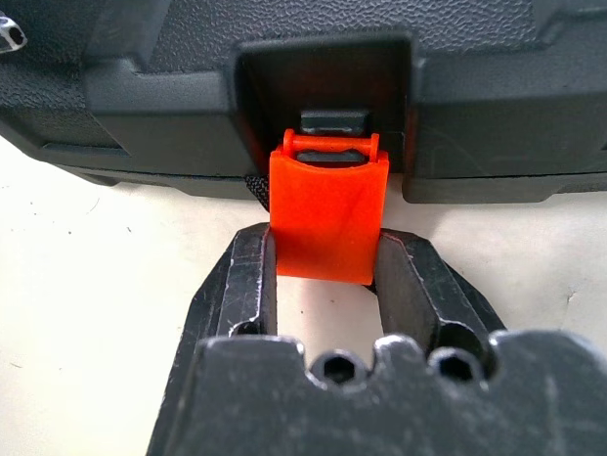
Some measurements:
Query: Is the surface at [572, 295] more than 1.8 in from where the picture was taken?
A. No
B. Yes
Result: B.
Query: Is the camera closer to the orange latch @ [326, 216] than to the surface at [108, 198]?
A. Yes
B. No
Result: A.
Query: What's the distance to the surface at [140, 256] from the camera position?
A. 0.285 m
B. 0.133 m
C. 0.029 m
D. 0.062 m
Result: B.
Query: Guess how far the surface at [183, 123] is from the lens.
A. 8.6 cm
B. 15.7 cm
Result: A.
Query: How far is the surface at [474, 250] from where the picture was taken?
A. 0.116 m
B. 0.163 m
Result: A.
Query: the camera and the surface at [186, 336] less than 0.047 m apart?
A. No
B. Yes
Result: A.
